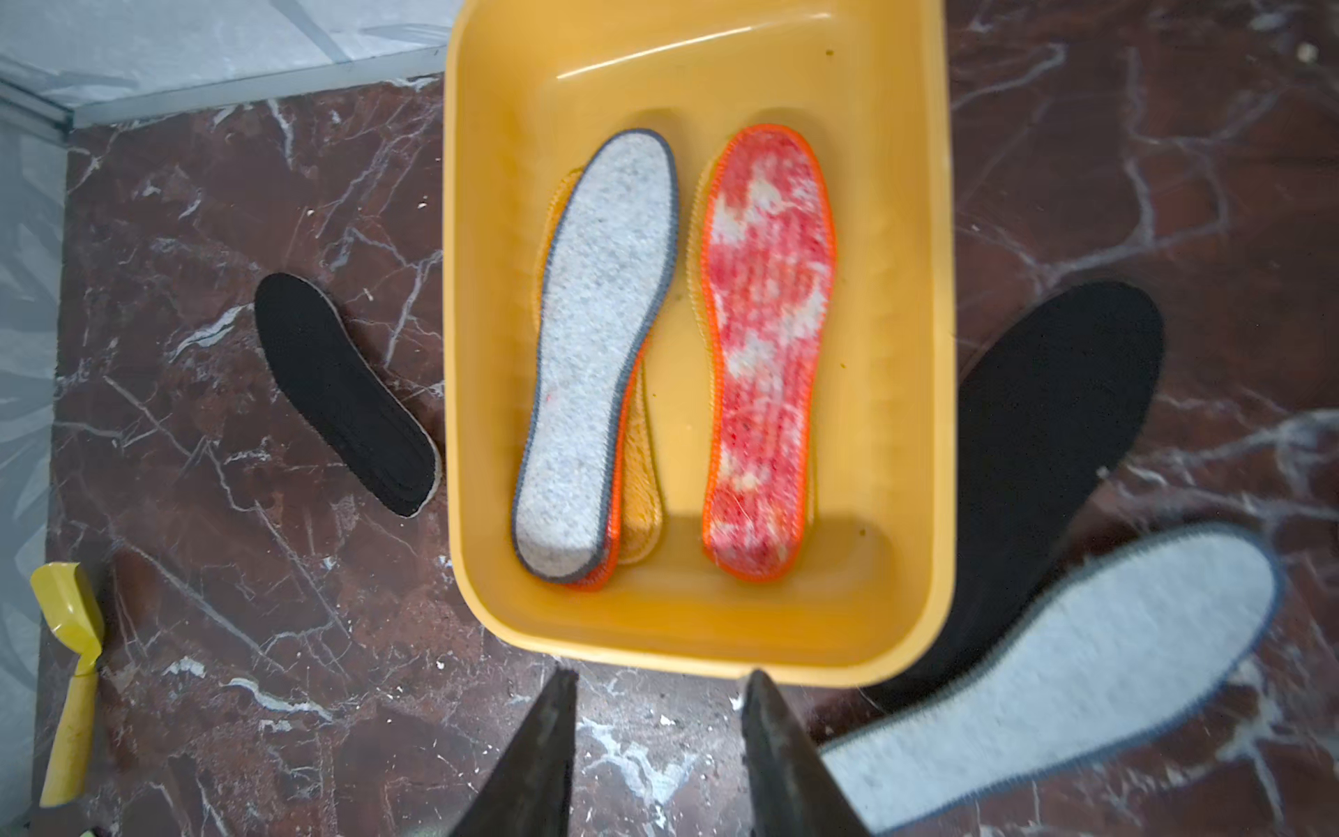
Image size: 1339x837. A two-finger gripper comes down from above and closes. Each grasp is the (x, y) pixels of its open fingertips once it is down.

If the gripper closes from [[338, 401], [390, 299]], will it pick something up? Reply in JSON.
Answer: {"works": false, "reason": "finger_hits_object"}

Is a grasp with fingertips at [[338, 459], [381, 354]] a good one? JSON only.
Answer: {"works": true}

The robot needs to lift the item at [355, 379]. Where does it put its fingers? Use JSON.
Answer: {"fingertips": [[312, 434], [375, 346]]}

